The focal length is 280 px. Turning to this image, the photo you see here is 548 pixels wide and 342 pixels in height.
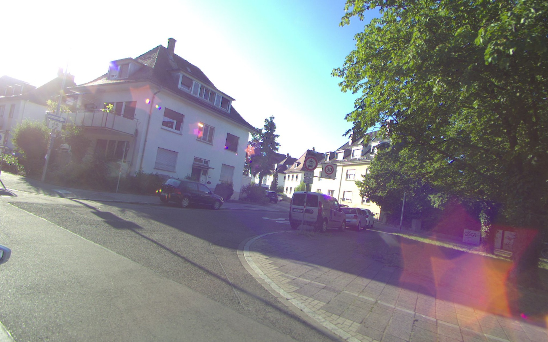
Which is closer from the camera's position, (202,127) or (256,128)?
(202,127)

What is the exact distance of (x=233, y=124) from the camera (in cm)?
2598

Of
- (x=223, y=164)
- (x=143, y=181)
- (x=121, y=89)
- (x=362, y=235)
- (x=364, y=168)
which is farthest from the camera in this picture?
(x=364, y=168)

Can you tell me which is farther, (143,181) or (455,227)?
(455,227)

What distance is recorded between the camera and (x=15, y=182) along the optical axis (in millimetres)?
13328

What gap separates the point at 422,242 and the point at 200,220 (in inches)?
495

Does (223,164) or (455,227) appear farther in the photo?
(455,227)

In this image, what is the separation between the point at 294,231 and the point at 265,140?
22.5 m

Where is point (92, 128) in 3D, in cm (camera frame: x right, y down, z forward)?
(-1173, -307, 1807)

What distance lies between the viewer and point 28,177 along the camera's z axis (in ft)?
52.5

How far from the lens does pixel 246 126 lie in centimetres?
2629

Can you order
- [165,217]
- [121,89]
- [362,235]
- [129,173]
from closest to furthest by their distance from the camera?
[165,217] → [362,235] → [129,173] → [121,89]

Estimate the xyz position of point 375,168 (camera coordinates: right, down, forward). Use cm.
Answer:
(1069, -103, 2994)

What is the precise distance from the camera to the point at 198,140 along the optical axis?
22.7 m

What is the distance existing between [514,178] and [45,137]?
2457 centimetres

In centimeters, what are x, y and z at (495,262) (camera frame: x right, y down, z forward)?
(979, 359, 1250)

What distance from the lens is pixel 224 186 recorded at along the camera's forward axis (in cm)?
2318

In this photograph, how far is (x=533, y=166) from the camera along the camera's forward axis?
731 centimetres

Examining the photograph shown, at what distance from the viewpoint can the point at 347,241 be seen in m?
11.4

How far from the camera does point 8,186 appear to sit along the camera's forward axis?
1210 cm

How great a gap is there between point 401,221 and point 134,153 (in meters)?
20.9

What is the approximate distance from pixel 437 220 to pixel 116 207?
25272 millimetres

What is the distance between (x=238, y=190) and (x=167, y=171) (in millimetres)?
8301
